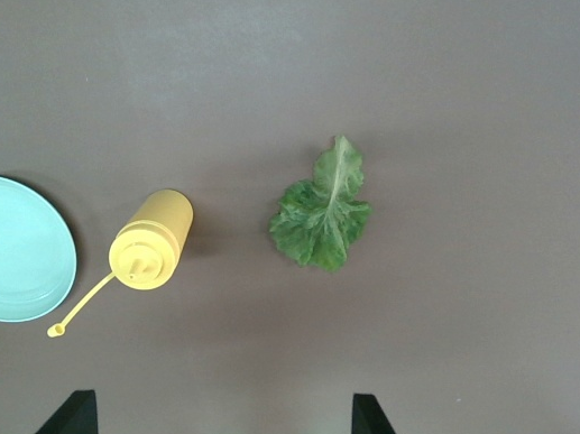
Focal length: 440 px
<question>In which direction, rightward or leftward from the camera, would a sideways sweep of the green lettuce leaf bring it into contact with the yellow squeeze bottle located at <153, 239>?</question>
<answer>Leftward</answer>
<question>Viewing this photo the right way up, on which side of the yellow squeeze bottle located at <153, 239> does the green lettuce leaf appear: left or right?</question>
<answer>Right</answer>
